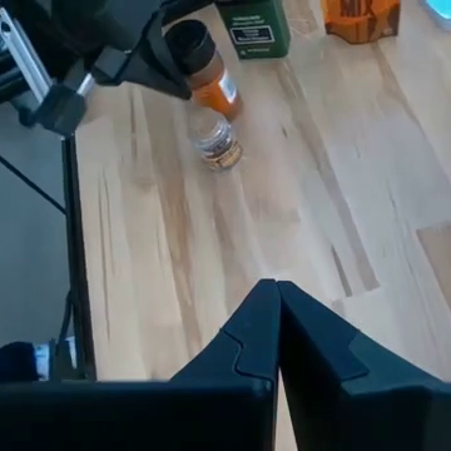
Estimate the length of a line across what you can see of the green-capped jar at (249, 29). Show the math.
True span ≈ 6.4 cm
Edge pixels: (227, 29), (288, 29)
Apparent span = 288 - 227 = 61 px
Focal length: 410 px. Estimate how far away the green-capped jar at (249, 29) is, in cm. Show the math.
Distance = focal length * true span / apparent span = 410 * 6.4 / 61 = 43.0 cm
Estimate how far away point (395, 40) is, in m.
0.41
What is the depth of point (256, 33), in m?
0.42
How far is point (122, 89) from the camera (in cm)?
50.5
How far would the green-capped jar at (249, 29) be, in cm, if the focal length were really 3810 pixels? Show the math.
Distance = focal length * true span / apparent span = 3810 * 6.4 / 61 = 399.7 cm
